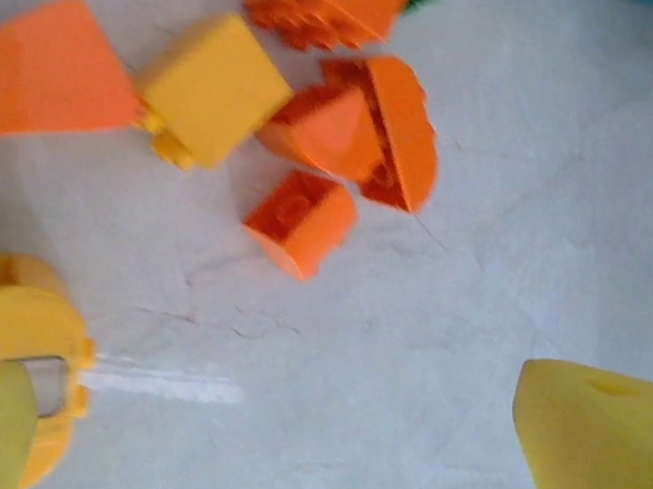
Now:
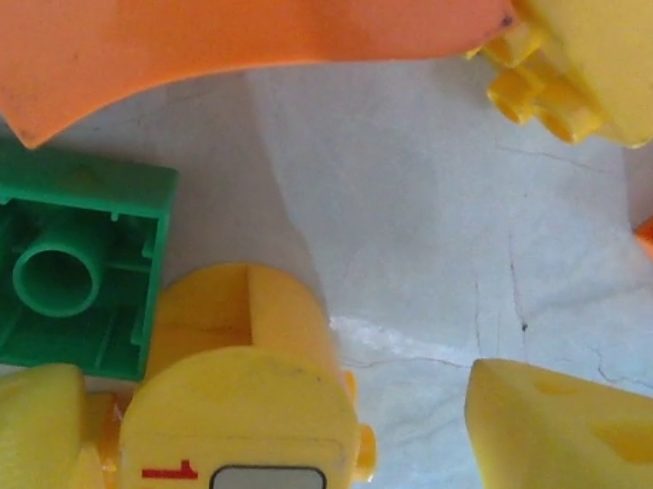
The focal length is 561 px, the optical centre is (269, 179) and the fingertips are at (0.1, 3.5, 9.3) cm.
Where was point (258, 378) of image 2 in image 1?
[21, 303]
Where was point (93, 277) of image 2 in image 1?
out of view
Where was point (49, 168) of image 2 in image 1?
out of view
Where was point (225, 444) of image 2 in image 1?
[1, 346]
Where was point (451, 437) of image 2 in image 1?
[153, 359]
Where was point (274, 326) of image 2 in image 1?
[29, 277]
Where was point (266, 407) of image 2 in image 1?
[26, 320]
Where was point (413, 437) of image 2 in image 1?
[129, 361]
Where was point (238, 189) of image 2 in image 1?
[8, 208]
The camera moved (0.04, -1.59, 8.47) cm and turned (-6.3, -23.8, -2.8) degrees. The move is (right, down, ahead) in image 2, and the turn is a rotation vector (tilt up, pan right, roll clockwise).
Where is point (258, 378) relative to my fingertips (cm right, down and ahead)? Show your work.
In image 1: (21, 303)
Lens distortion: small
Corrected for the turn = (21, 303) rotated by (6.3, 23.8, 2.8) degrees = (267, 225)
Disparity in y = 225 − 378 = -153 px
Pixels from centre = 225 − 179 = 46 px
Depth = (focal length × move down − pixels from centre × move ahead) ÷ disparity = (561 × (-1.59) − 46 × 8.47) ÷ (-153) = (-891.99 − 389.62) ÷ (-153) = -1281.61 ÷ (-153) = 8.4 cm
Right of the camera = (x − centre x) × depth ÷ focal length = (258 − 269) × 8.4 ÷ 561 = -0.2 cm
Down from the camera = (y − centre y) × depth ÷ focal length = (378 − 179) × 8.4 ÷ 561 = 3.0 cm
Offset = (right, down, depth) − fingertips = (-0.2, 3.0, 8.4) − (0.1, 3.5, 9.3) = (-0.3, -0.5, -0.9) cm
If I closed now, would that point be between the fingertips? yes
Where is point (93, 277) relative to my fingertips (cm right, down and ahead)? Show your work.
In image 1: out of view, so can't triangulate
Depth by eye ≈ 8.5 cm
Right of the camera = (x − centre x) × depth ÷ focal length = (93 − 269) × 8.5 ÷ 561 = -2.7 cm
Down from the camera = (y − centre y) × depth ÷ focal length = (277 − 179) × 8.5 ÷ 561 = 1.5 cm
Offset = (right, down, depth) − fingertips = (-2.7, 1.5, 8.5) − (0.1, 3.5, 9.3) = (-2.8, -2.0, -0.8) cm
If I closed now, would that point be between the fingertips? no
